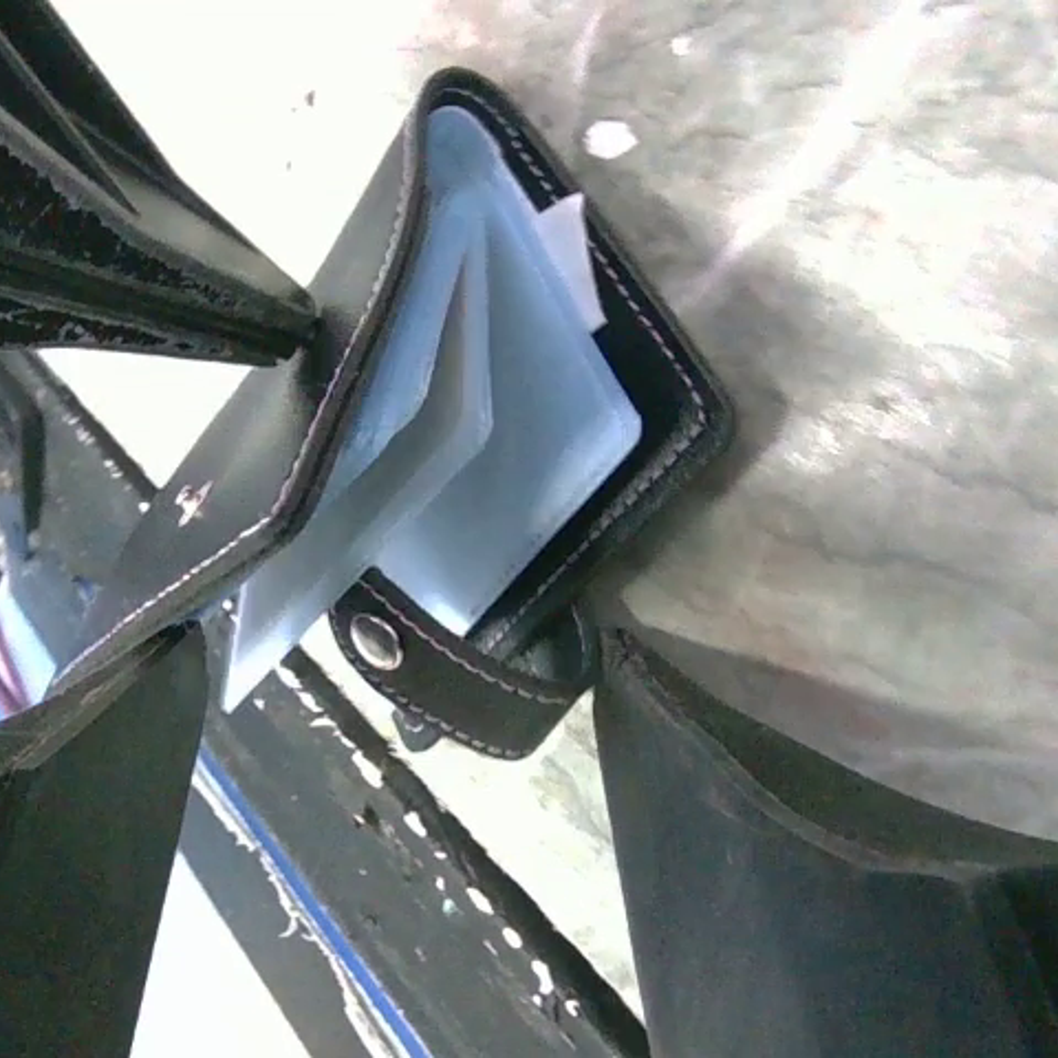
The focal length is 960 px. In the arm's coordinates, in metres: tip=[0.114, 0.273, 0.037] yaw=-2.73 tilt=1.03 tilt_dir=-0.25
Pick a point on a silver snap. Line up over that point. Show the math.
Silver snap: at (378, 644)
Spot straight below the gripper: (394, 644)
Offset right in the picture ~ 0.006 m
Offset up in the picture ~ 0.004 m
Picture right, in the arm's axes = (cos(yaw), sin(yaw)) = (cos(-2.73), sin(-2.73)) = (-0.916, -0.400)
Picture up, in the arm's axes = (-sin(yaw), cos(yaw)) = (0.400, -0.916)
Move = offset right * picture right + offset up * picture up = 0.006 * (-0.916, -0.400) + 0.004 * (0.400, -0.916) = (-0.004, -0.006) m
Goal = tip + move = (0.114, 0.273) + (-0.004, -0.006) = (0.110, 0.267) m
Distance to move = sqrt((-0.004)**2 + (-0.006)**2) = 0.007 m
Lined up to begin with (within 0.02 m)? 0.007 < 0.02, so yes
